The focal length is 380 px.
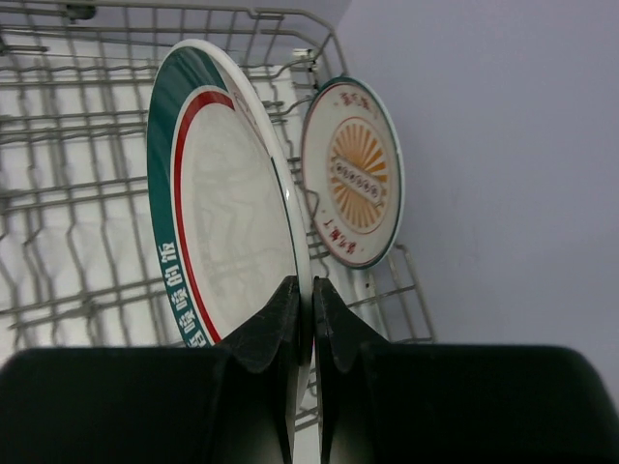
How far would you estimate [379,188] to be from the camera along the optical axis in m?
0.357

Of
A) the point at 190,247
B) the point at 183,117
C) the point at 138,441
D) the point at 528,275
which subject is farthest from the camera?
the point at 528,275

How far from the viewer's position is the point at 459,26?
0.352 meters

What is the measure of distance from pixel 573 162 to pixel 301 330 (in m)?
0.269

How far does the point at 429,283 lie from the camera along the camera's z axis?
43.0cm

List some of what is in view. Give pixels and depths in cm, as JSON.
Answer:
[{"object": "orange sunburst", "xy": [354, 174], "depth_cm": 39.6}, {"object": "dish rack", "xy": [77, 193], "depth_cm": 40.1}]

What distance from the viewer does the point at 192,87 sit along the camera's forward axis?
0.647 ft

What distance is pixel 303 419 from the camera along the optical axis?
0.415m

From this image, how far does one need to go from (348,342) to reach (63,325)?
0.380 meters

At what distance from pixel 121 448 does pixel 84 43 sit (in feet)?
1.709

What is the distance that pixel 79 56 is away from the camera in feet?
1.442

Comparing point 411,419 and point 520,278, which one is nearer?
point 411,419

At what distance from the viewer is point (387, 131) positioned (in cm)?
32.2

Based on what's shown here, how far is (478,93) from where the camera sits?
34.5cm

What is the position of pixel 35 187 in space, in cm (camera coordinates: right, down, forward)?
(-27.9, -4.5, 38.8)

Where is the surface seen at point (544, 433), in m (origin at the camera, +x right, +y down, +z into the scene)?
(0.018, 0.016, 0.029)

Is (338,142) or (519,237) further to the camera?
(338,142)

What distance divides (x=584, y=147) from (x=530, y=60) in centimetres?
8.3
